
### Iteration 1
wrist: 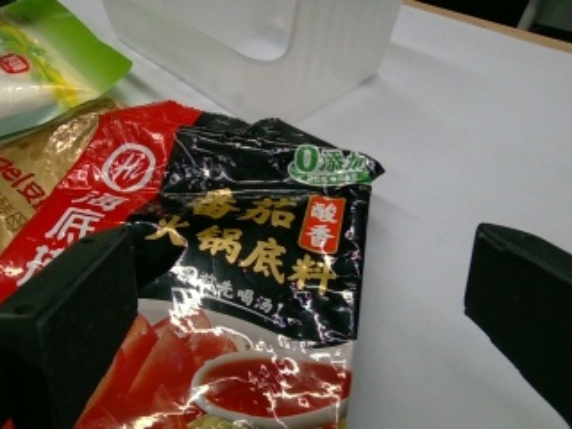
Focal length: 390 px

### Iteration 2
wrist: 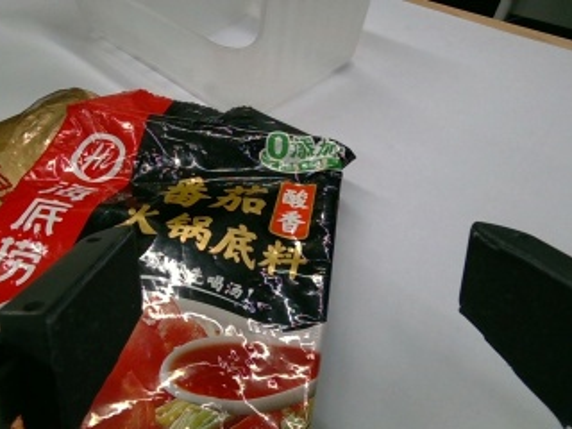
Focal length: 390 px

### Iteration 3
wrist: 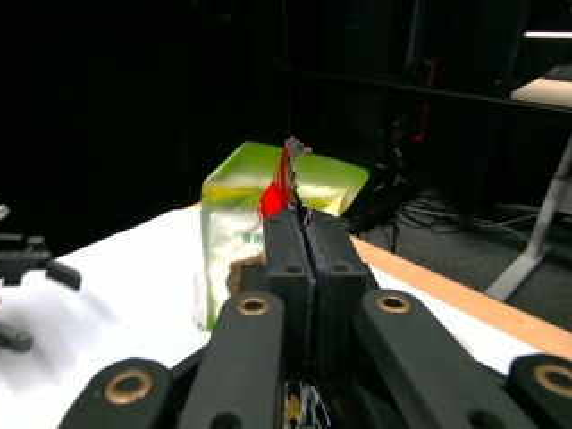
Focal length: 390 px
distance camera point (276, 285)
I'd say 7.7 cm.
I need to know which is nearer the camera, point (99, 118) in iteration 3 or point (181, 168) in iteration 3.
It looks like point (99, 118) in iteration 3 is nearer.
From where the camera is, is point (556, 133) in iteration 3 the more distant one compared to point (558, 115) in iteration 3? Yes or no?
Yes.
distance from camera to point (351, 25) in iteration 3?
Looks like 148.6 cm.
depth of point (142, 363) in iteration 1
It's 11.8 cm away.
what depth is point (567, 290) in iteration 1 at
Depth: 6.9 cm.
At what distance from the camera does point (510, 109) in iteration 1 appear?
Its depth is about 28.8 cm.
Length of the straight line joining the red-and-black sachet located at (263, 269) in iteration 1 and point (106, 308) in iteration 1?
Best guess: 7.8 cm.
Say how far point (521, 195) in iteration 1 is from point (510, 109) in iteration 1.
Best guess: 9.2 cm.
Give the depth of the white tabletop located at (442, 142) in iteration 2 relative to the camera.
Depth: 25.5 cm.
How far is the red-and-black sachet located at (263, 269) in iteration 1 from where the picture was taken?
I'd say 14.9 cm.
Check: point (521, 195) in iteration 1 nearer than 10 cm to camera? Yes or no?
No.
